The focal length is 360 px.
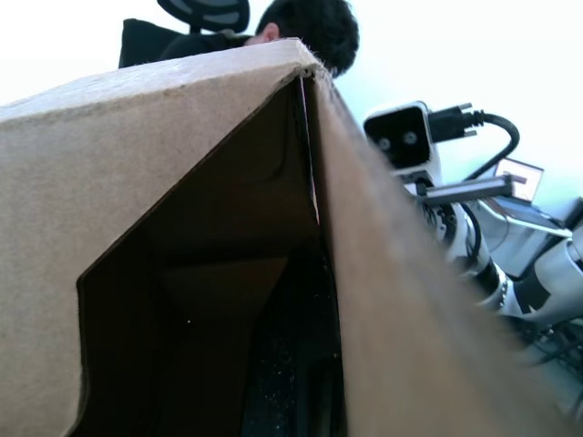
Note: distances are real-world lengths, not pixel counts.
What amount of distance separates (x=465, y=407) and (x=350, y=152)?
0.039 metres

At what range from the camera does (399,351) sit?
0.043m

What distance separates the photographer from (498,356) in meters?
0.042

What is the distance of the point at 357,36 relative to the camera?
908 millimetres

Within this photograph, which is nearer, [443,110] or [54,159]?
[54,159]

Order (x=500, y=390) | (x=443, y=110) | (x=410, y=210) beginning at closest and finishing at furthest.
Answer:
1. (x=500, y=390)
2. (x=410, y=210)
3. (x=443, y=110)

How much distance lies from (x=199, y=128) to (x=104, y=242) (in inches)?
0.78

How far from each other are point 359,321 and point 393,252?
0.013 meters

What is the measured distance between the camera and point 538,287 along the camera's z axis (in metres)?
0.343

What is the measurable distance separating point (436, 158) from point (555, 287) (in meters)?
0.212

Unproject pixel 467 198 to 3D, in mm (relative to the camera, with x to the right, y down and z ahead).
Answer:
(94, -10, 191)

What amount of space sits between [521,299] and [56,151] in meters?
0.418

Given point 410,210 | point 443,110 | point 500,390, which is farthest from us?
point 443,110

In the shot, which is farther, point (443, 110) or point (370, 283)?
point (443, 110)

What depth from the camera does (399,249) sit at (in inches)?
1.86

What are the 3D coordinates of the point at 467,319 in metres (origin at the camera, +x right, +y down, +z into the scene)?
(0.021, 0.012, 0.043)

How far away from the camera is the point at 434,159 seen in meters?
0.220

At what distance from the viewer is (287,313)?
6.7cm

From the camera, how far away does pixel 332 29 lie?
861 mm

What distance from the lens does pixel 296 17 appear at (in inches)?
33.86

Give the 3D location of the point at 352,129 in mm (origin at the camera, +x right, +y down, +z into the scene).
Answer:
(10, -15, 60)
